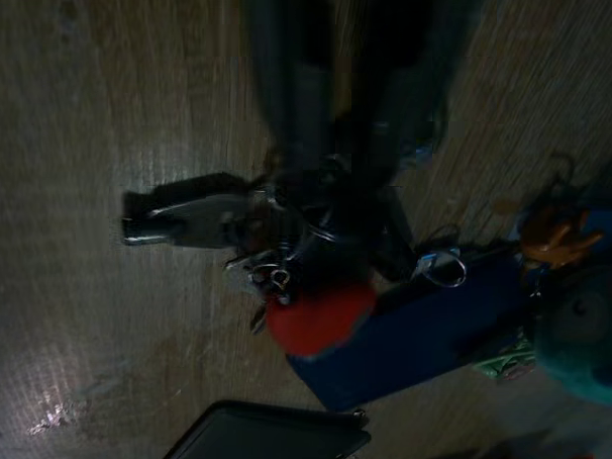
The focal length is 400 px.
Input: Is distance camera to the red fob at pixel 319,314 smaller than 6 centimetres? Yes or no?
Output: No
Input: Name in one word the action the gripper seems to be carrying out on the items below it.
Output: Grasping
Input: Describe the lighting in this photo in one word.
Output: Dim
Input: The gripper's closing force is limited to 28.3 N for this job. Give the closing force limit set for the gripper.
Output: 28.3 N
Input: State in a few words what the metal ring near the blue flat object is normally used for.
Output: Holding keys together
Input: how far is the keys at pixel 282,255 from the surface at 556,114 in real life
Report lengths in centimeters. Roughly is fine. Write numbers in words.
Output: Ten centimetres
